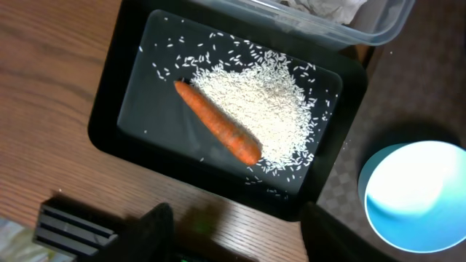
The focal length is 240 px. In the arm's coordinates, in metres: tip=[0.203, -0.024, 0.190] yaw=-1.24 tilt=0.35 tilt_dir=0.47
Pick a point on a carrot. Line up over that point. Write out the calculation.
Carrot: at (235, 139)
Spot straight below the gripper: (241, 145)
Offset right in the image ≈ -0.007 m
Offset up in the image ≈ 0.007 m
Image right, in the arm's axes = (cos(yaw), sin(yaw)) = (cos(-1.24), sin(-1.24)) = (0.325, -0.946)
Image up, in the arm's axes = (-sin(yaw), cos(yaw)) = (0.946, 0.325)
Move = offset right × image right + offset up × image up = -0.007 × (0.325, -0.946) + 0.007 × (0.946, 0.325) = (0.004, 0.009) m
Target = tip + move = (0.203, -0.024) + (0.004, 0.009) = (0.207, -0.015) m
Length of the move = √(0.004² + 0.009²) = 0.010 m
Lined up before moving (within 0.02 m)? 0.010 < 0.02, so yes
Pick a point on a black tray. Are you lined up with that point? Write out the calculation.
Black tray: at (128, 139)
Spot straight below the gripper: (241, 145)
Offset right in the image ≈ -0.146 m
Offset up in the image ≈ -0.001 m
Image right, in the arm's axes = (cos(yaw), sin(yaw)) = (cos(-1.24), sin(-1.24)) = (0.325, -0.946)
Image up, in the arm's axes = (-sin(yaw), cos(yaw)) = (0.946, 0.325)
Move = offset right × image right + offset up × image up = -0.146 × (0.325, -0.946) + (-0.001) × (0.946, 0.325) = (-0.048, 0.138) m
Target = tip + move = (0.203, -0.024) + (-0.048, 0.138) = (0.155, 0.114) m
Length of the move = √((-0.048)² + 0.138²) = 0.146 m
Lined up (within 0.02 m)? 0.146 ≥ 0.02, so no
